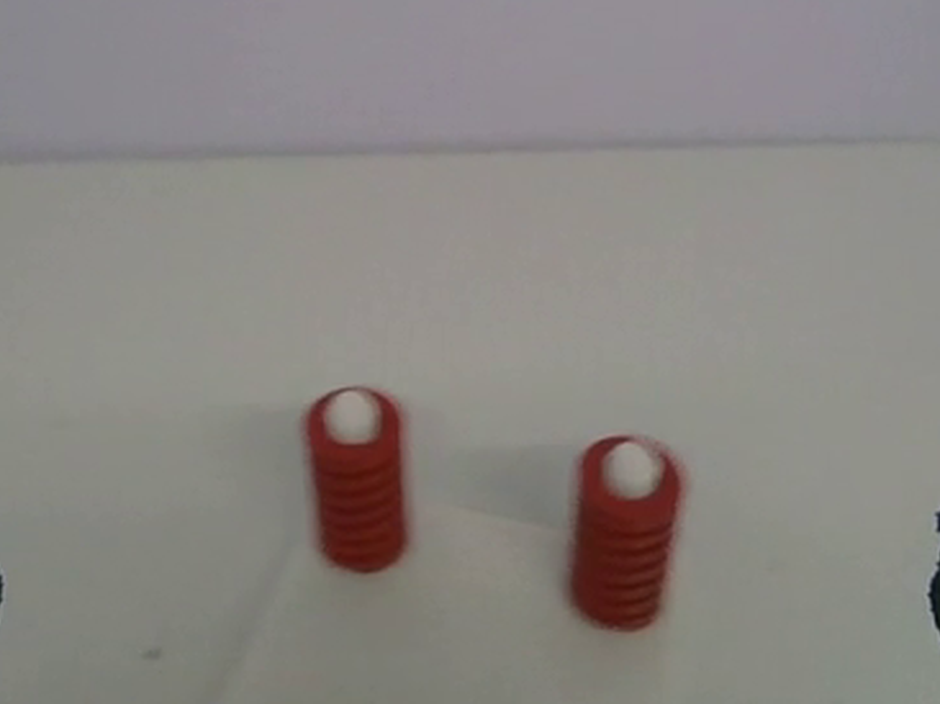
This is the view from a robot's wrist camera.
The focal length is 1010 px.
Q1. width of the large red spring near (355, 427)? In centimeters, please. Number only.
A1. 2.6

Q2. How far back from the lens is the large red spring near (355, 427)? In centimeters, please. Number only.
A2. 28.7

